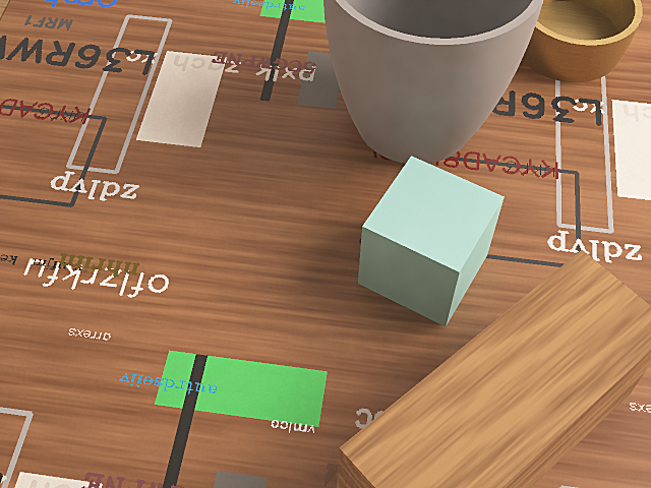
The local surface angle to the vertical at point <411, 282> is 0 deg.
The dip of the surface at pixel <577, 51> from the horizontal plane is 89 deg.
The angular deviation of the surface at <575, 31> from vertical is 90 deg.
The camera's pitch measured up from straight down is 35 deg.
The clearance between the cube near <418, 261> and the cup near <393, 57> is 13 mm.
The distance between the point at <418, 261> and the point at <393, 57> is 57 mm.
